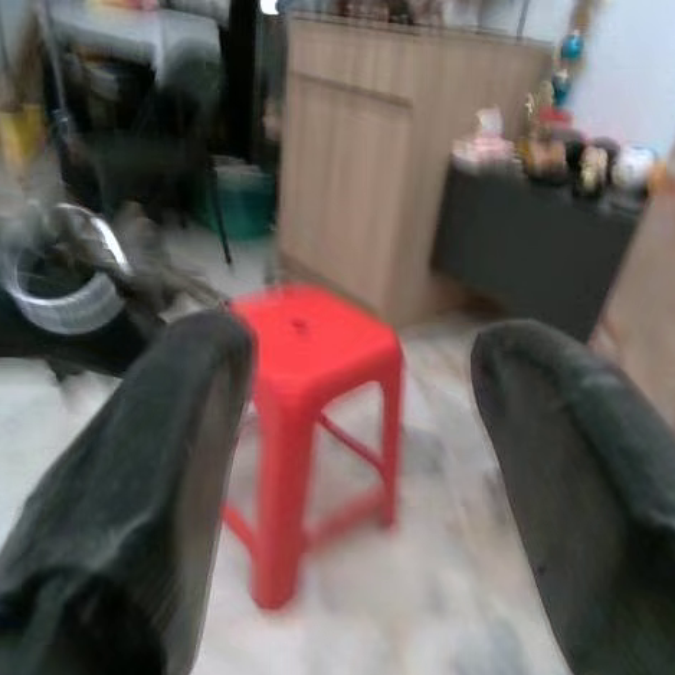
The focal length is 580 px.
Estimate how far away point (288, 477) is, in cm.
85.1
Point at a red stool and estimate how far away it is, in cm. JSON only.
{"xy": [323, 349], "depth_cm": 88.3}
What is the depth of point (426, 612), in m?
0.986
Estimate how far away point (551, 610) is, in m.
0.076
